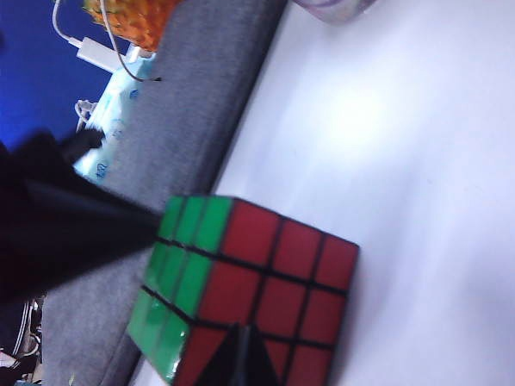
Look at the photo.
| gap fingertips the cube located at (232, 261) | 3 centimeters |
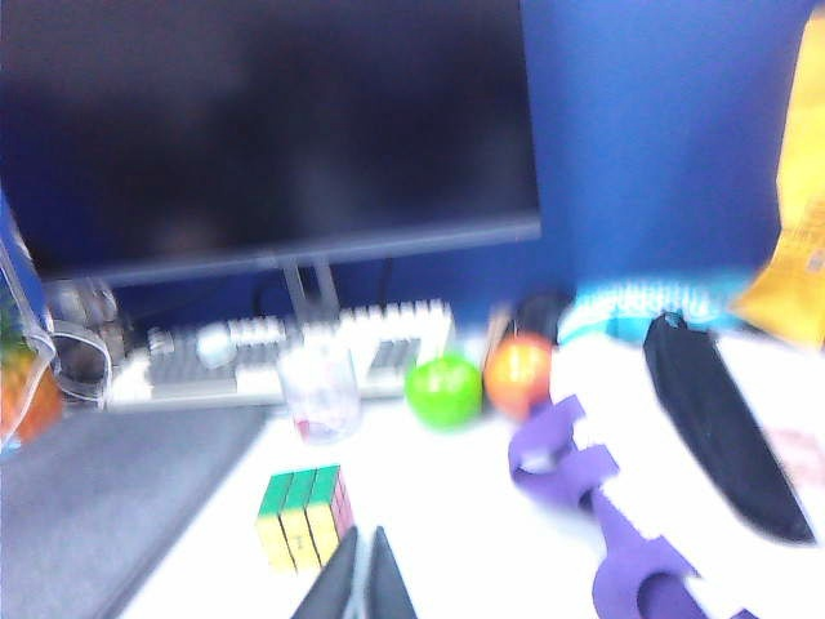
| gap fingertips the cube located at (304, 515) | 35 centimeters |
